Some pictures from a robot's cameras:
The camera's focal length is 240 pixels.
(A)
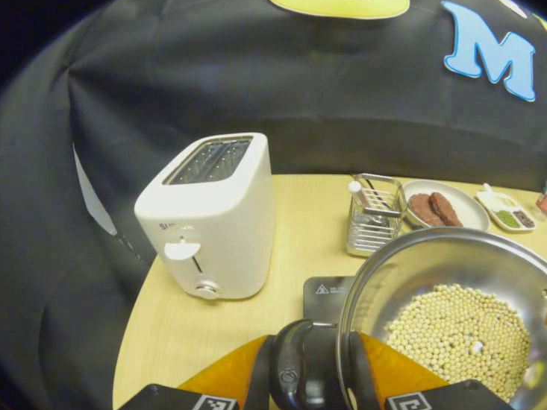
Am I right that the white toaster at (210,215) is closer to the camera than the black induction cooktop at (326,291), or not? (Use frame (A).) yes
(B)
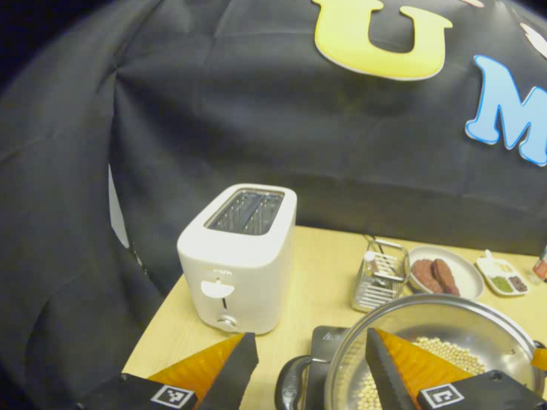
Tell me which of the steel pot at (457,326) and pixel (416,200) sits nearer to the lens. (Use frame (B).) Pretty sure it's the steel pot at (457,326).
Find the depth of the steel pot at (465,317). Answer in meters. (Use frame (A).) Its depth is about 0.165 metres.
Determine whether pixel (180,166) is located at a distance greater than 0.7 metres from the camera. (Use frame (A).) no
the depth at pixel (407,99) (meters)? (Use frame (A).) Maybe 0.440 metres.
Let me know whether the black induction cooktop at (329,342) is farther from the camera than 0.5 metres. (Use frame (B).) no
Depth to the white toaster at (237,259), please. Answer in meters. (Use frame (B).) The depth is 0.244 metres.
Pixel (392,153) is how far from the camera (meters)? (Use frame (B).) Close to 0.510 metres.
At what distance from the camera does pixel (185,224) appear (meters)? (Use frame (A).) The camera is 0.214 metres from pixel (185,224).
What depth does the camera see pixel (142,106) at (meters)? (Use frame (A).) The depth is 0.475 metres.
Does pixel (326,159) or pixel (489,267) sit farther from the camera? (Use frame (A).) The farther one is pixel (326,159).
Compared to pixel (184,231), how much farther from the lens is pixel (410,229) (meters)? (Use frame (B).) That's about 0.301 metres.
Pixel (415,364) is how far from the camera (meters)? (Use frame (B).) The depth is 0.074 metres.
